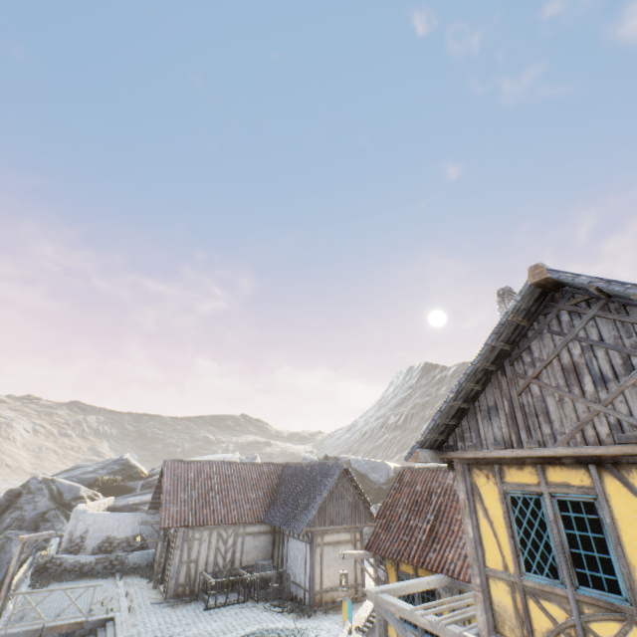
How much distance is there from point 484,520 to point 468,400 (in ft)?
7.40

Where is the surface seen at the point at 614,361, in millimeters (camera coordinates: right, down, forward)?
(4561, 667, 4906)

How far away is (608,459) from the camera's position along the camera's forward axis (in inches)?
191

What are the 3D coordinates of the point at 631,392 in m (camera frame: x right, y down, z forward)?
(4.58, 1.08, 4.66)

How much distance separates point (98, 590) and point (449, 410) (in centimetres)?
2015

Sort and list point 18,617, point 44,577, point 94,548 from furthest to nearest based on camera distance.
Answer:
point 94,548
point 44,577
point 18,617

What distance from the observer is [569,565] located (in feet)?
16.3

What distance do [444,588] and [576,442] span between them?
691cm

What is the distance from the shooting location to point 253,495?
19.2m

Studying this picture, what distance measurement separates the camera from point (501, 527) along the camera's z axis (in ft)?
19.4

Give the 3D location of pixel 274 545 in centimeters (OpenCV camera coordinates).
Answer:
(-248, 1272, 1781)

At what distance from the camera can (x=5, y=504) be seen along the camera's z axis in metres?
25.6

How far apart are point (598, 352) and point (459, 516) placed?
8.34 metres

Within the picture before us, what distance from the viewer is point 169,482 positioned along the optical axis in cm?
1781

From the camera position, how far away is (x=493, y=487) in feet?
20.4

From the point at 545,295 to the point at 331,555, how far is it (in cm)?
1550

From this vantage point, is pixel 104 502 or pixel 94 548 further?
pixel 104 502

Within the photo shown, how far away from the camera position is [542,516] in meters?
5.42

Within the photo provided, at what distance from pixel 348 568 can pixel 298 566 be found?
248cm

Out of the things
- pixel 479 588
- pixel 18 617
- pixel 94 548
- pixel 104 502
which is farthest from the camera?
pixel 104 502

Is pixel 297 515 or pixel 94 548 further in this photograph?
pixel 94 548

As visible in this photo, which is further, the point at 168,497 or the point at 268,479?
the point at 268,479

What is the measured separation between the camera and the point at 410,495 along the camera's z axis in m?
12.8
